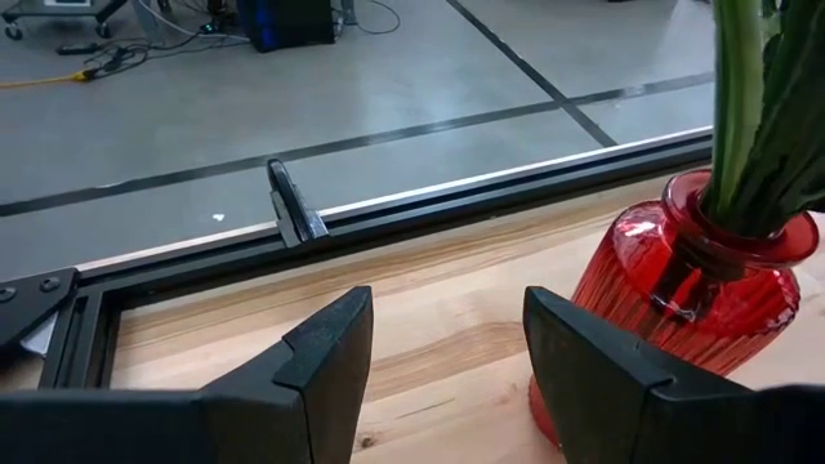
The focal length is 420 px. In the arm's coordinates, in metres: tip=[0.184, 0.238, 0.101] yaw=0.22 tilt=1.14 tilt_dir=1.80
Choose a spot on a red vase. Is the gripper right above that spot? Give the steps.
Red vase: at (682, 316)
Spot straight below the gripper: (440, 452)
Offset right in the image ~ 0.060 m
Offset up in the image ~ -0.002 m
Image right, in the arm's axes = (cos(yaw), sin(yaw)) = (cos(0.22), sin(0.22)) = (0.976, 0.218)
Image up, in the arm's axes = (-sin(yaw), cos(yaw)) = (-0.218, 0.976)
Move = offset right * image right + offset up * image up = 0.060 * (0.976, 0.218) + (-0.002) * (-0.218, 0.976) = (0.059, 0.011) m
New position = tip + move = (0.184, 0.238) + (0.059, 0.011) = (0.243, 0.249) m
Distance to move = sqrt(0.059**2 + 0.011**2) = 0.060 m
Lined up (within 0.02 m)? 0.060 >= 0.02, so no
